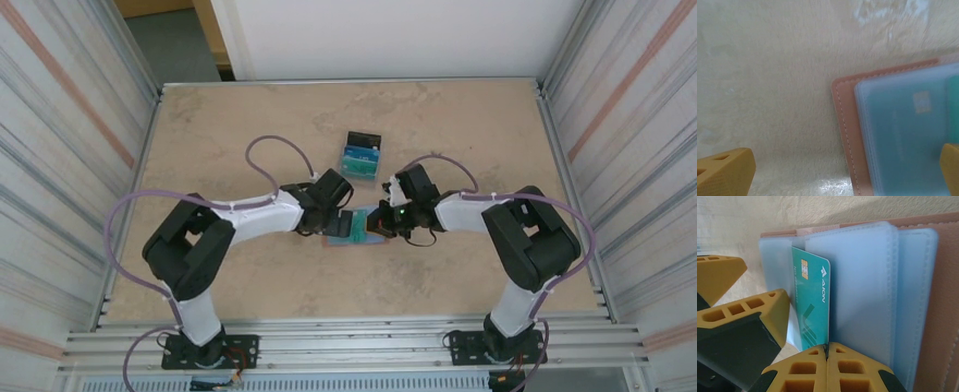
Question: How far forward until the jaws are level with the light blue card seen at (903, 129)? Report lengths in cm.
Answer: 1.6 centimeters.

Question: Give me the in-plane correction for aiming the gripper at the light blue card seen at (903, 129). Report lengths in cm.
Answer: Right 3.4 centimeters, up 0.2 centimeters.

